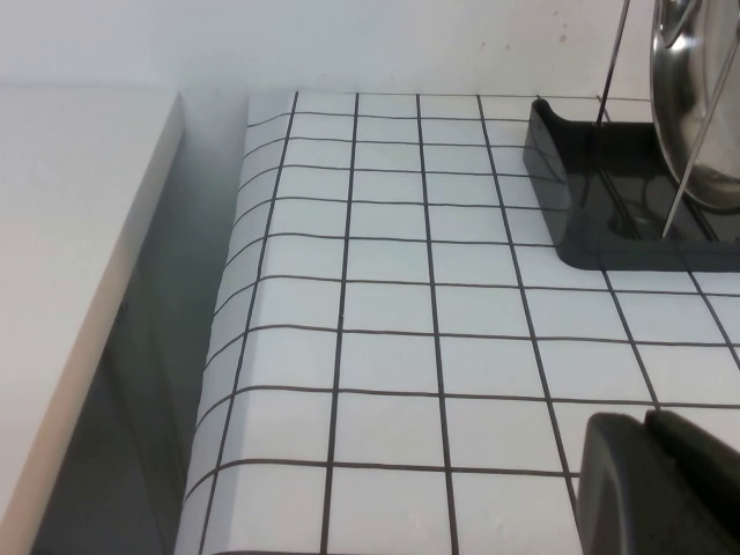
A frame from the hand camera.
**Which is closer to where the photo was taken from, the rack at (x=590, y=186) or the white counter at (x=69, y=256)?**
white counter

